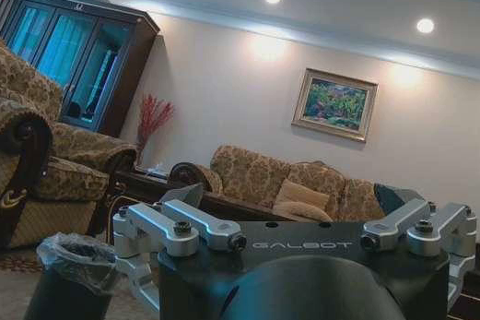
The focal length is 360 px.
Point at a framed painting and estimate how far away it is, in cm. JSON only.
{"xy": [333, 104], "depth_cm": 387.8}
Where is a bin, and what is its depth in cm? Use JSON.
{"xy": [72, 281], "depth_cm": 101.8}
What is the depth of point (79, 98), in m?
3.747
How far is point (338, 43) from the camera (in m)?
4.066
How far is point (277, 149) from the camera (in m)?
3.790
